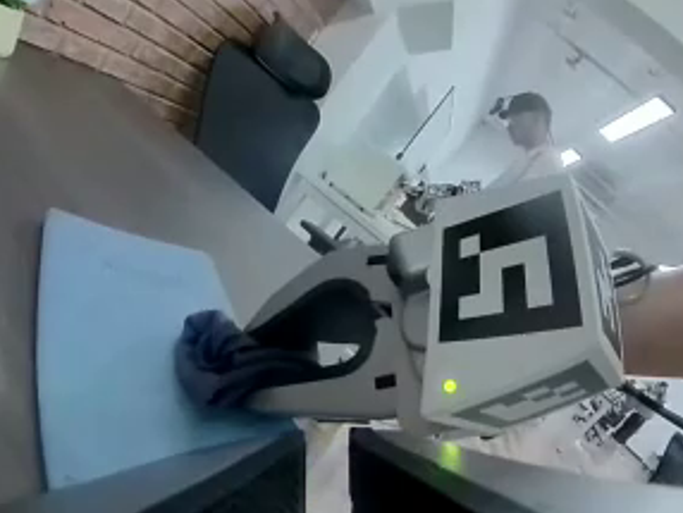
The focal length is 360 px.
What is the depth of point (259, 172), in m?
1.16
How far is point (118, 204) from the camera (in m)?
0.33
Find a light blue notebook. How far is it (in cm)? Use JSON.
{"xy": [118, 297], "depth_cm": 22.2}
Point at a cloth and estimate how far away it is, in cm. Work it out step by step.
Pixel: (218, 363)
Edge pixels: (220, 406), (252, 340)
Size in the image = √((252 − 220)² + (406 − 340)²) = 73 px
True size ≈ 4.1 cm
Depth = focal length × true size ÷ size in the image = 360 × 4.1 ÷ 73 = 20.2 cm
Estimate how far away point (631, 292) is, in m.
0.15
